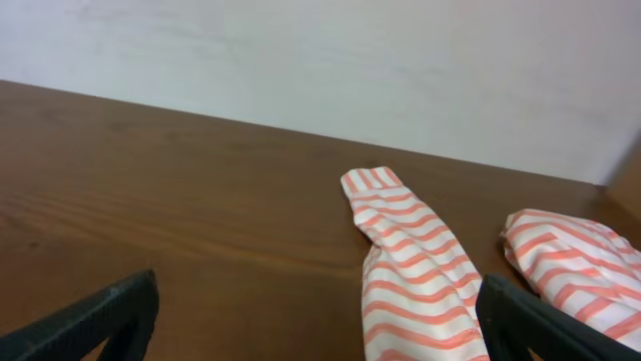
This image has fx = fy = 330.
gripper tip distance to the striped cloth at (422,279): 10 in.
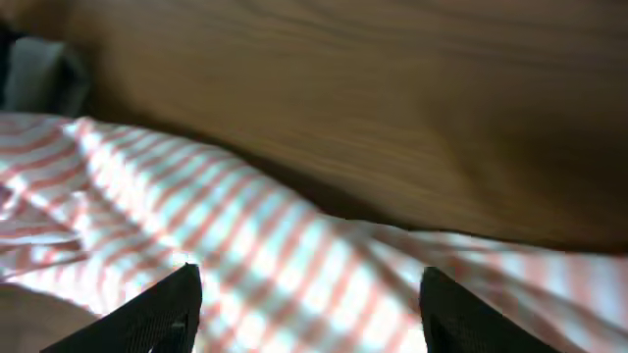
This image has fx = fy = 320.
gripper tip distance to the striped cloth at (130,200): 10 in.
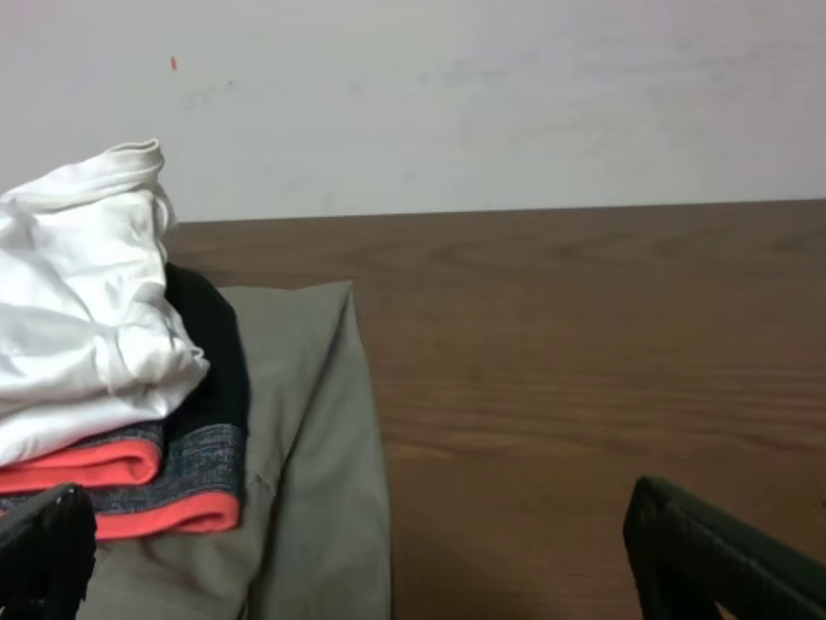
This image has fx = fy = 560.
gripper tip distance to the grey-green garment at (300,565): 7 in.
